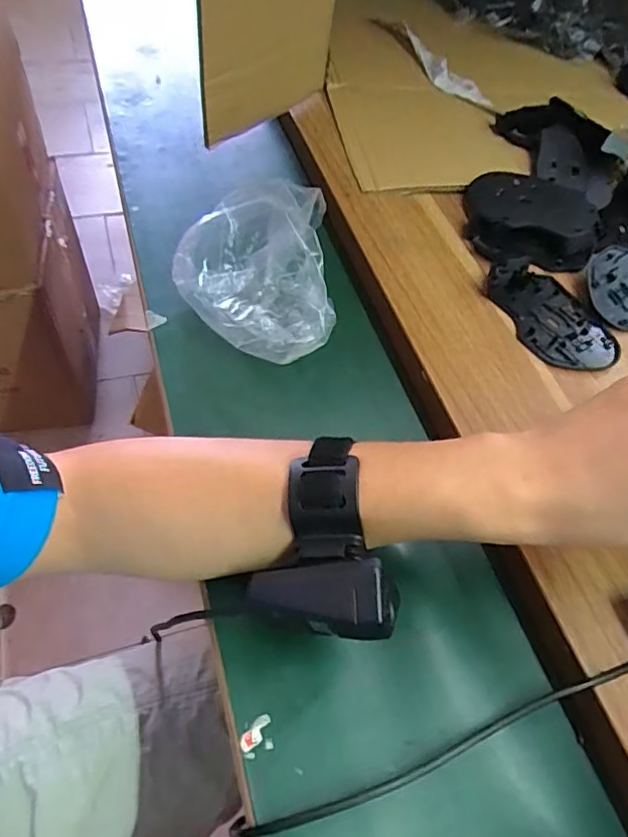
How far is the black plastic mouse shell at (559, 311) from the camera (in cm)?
44.9
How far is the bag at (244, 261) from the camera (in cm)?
42.3
